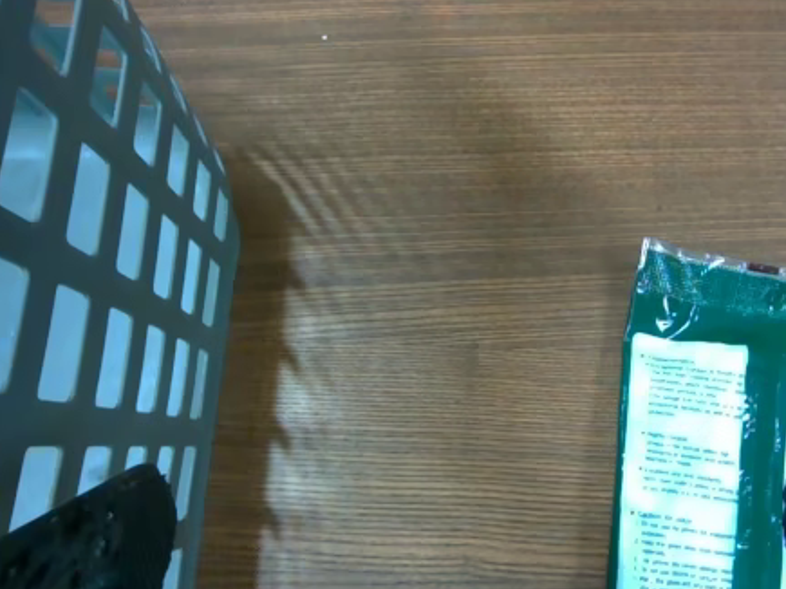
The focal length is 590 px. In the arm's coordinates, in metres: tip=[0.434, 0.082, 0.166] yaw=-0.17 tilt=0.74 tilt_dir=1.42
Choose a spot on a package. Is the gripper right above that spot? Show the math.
Package: pixel (770, 380)
Where the gripper would land: (485, 474)
Error right in the image ~ 0.127 m
Error up in the image ~ 0.041 m
Image right, in the arm's axes = (cos(yaw), sin(yaw)) = (cos(-0.17), sin(-0.17)) = (0.986, -0.169)
Image up, in the arm's axes = (-sin(yaw), cos(yaw)) = (0.169, 0.986)
Move = error right * image right + error up * image up = 0.127 * (0.986, -0.169) + 0.041 * (0.169, 0.986) = (0.132, 0.019) m
Goal = tip + move = (0.434, 0.082) + (0.132, 0.019) = (0.566, 0.101) m
Distance to move = sqrt(0.132**2 + 0.019**2) = 0.133 m
Lined up (within 0.02 m)? 0.133 >= 0.02, so no
